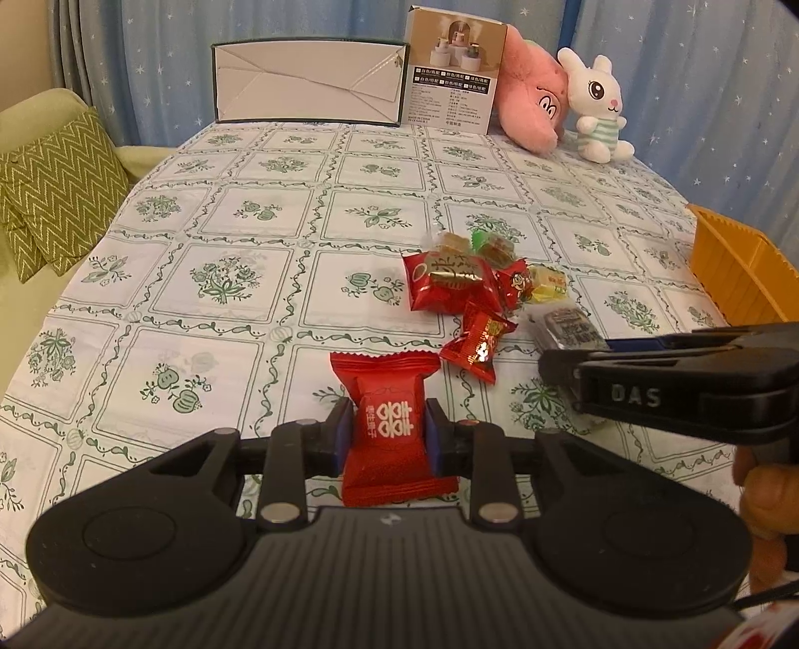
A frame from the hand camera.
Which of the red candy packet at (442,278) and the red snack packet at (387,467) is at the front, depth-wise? Looking at the red candy packet at (442,278) and the red snack packet at (387,467), what sits nearer the lens is the red snack packet.
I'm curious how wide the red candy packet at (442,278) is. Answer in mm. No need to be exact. The breadth of the red candy packet at (442,278) is about 53 mm.
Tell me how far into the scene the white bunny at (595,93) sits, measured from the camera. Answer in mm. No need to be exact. Measured from the camera, the white bunny at (595,93) is 426 mm away.
